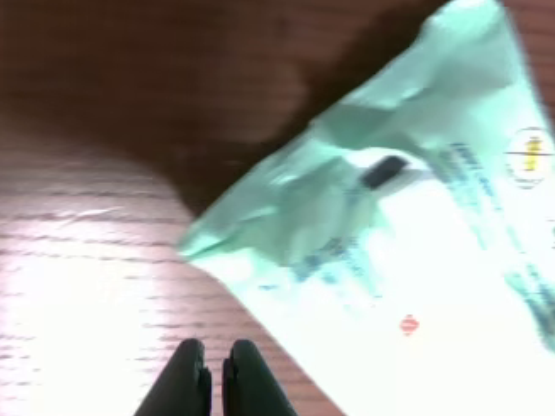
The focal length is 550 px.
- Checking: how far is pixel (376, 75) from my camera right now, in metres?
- About 0.13 m.
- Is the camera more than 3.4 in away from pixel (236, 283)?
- Yes.
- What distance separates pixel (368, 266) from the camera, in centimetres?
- About 12 cm.
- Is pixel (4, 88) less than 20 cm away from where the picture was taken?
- Yes.
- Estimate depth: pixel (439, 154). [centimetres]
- About 11 cm.
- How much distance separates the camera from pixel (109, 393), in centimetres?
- About 14 cm.
